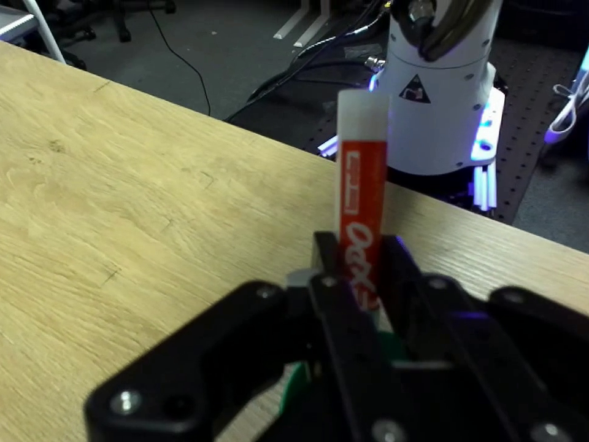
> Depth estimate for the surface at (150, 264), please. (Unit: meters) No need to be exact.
0.36 m
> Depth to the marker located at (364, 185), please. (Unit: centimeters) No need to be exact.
16 cm
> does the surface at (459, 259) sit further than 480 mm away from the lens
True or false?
false
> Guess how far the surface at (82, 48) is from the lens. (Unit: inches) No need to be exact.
84 in
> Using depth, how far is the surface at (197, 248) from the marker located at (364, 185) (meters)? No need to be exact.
0.23 m
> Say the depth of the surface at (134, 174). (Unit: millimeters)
431 mm
